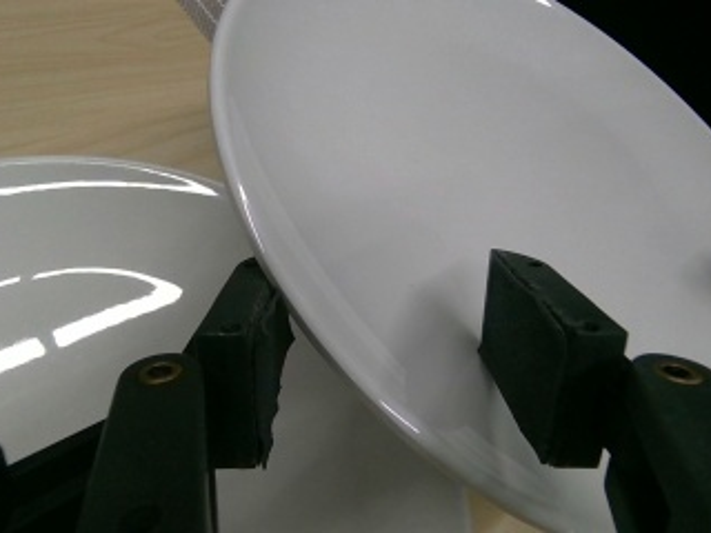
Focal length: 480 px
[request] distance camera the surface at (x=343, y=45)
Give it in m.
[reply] 0.131 m
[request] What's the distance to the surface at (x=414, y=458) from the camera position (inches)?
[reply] 6.0 in
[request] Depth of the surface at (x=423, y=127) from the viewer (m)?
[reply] 0.138 m
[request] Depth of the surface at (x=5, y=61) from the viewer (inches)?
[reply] 7.9 in
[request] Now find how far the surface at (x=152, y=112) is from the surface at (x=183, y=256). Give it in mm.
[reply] 87 mm
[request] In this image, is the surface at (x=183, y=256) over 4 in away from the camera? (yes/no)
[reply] yes
